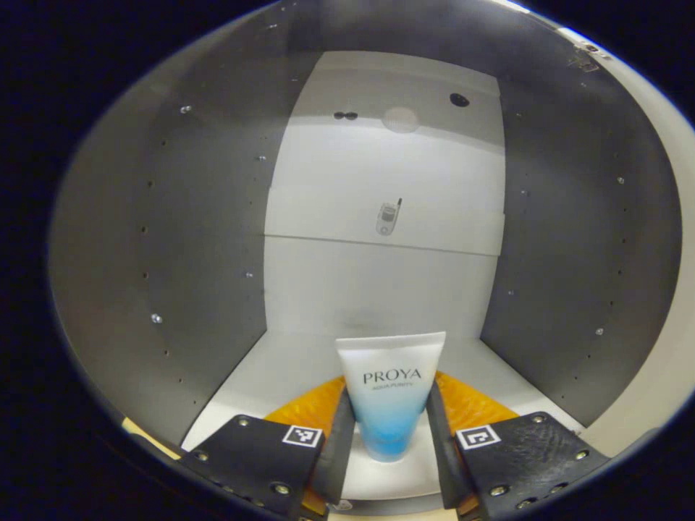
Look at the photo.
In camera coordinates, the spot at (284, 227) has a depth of 330 mm.
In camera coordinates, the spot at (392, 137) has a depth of 307 mm.
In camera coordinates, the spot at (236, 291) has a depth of 263 mm.
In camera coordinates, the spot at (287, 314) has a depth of 351 mm.
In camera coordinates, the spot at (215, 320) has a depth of 213 mm.
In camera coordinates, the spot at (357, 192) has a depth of 318 mm.
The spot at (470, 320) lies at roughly 333 mm from the camera.
